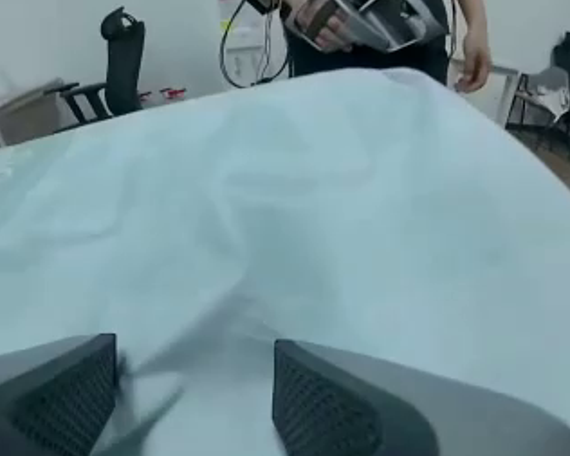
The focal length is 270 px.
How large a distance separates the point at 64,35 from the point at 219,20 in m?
1.213

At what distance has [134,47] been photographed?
3.580ft

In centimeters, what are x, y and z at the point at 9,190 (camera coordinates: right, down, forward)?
(-29.7, -4.0, 19.8)

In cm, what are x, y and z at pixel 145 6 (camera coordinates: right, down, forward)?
(-85.3, -156.5, 138.0)

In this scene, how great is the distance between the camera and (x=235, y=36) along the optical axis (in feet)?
4.892

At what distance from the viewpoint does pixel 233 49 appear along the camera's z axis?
1.539m

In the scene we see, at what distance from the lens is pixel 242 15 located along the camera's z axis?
4.823 feet

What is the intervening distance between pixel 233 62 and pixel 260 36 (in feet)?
0.786

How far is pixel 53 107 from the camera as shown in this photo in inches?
59.12

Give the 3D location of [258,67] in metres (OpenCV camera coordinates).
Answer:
(-0.121, -1.057, 1.657)

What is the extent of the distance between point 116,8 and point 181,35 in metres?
0.525

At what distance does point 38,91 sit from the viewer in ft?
3.980

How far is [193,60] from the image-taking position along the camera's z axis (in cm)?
171.3

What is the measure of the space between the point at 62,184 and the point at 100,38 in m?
2.102

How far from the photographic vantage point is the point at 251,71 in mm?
1665

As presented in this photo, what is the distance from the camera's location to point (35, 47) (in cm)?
125.3
